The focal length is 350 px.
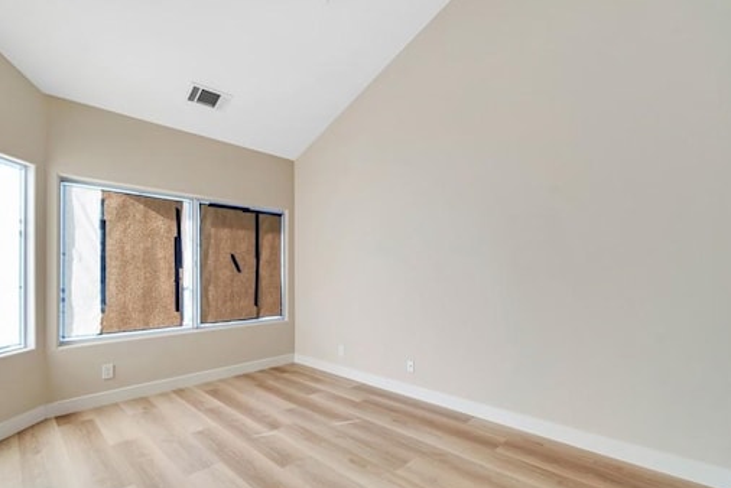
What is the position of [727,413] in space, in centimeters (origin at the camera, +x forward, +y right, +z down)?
(198, 203, 96)

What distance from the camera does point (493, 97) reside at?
295cm

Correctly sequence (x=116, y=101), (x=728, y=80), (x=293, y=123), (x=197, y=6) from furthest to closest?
(x=293, y=123) → (x=116, y=101) → (x=197, y=6) → (x=728, y=80)

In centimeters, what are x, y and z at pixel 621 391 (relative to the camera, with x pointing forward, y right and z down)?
(229, 168, 98)

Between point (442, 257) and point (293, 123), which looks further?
point (293, 123)

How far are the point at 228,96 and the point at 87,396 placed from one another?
3.01 m

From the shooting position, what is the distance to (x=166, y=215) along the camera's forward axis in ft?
11.9

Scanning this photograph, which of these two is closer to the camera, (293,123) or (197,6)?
(197,6)

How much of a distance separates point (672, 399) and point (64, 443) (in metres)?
3.99

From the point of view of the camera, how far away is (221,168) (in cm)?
395

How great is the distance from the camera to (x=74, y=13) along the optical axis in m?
2.42

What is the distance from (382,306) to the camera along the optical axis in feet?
11.8

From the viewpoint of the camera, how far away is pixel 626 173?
7.70 ft

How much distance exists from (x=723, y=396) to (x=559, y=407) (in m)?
0.87

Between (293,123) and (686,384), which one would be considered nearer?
(686,384)

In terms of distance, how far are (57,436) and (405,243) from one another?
3.15 metres

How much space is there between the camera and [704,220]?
2092mm

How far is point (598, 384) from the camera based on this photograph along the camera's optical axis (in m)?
2.37

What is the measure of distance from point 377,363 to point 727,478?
2.53 meters

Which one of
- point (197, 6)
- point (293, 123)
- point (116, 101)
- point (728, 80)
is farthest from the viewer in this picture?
point (293, 123)

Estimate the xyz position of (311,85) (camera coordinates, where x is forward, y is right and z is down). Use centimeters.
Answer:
(366, -56, -161)

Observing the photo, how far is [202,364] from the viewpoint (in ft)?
12.0

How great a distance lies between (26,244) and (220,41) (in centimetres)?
225
